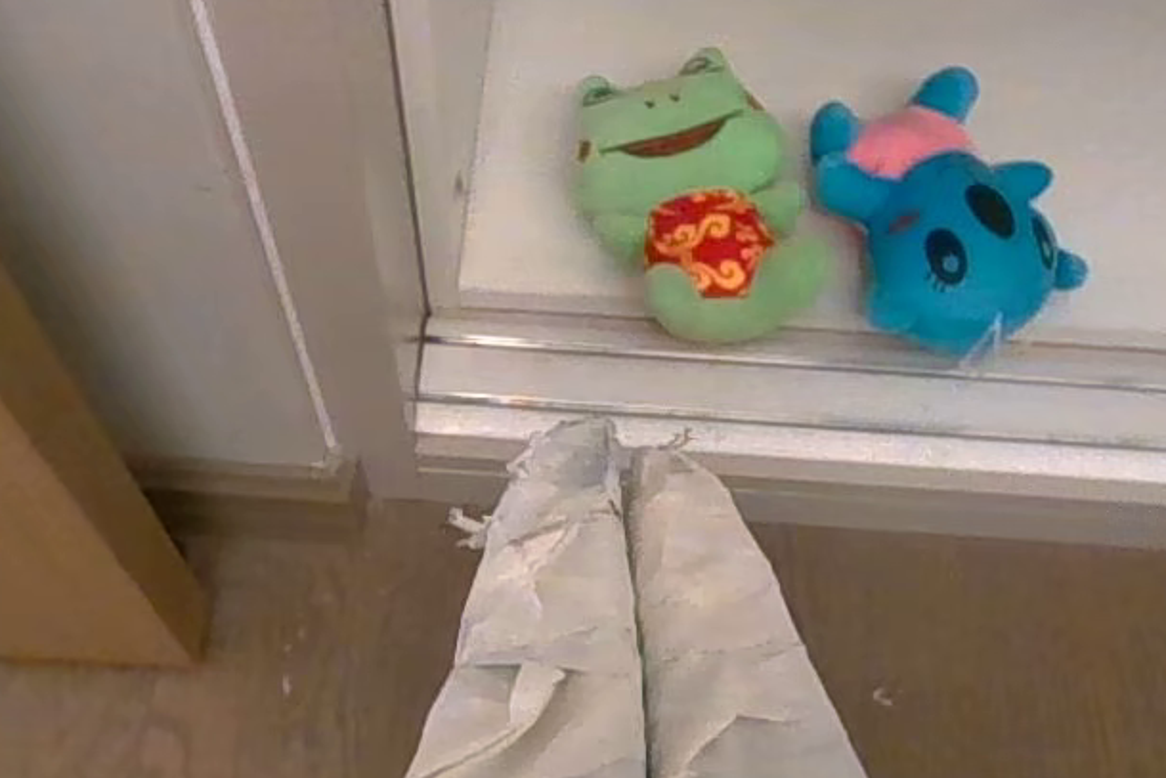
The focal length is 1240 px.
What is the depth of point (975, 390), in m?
0.75
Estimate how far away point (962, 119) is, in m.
0.76
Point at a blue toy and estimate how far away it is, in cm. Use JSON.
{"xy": [971, 260], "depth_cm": 67.9}
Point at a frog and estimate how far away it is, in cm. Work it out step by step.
Pixel: (690, 203)
Edges: (645, 83), (747, 338)
Size in pixels = √((747 − 645)² + (338 − 83)²) = 275 px
Real size ≈ 16.7 cm
Depth = focal length × real size ÷ size in pixels = 1240 × 16.7 ÷ 275 = 75.3 cm
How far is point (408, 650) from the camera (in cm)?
76.4
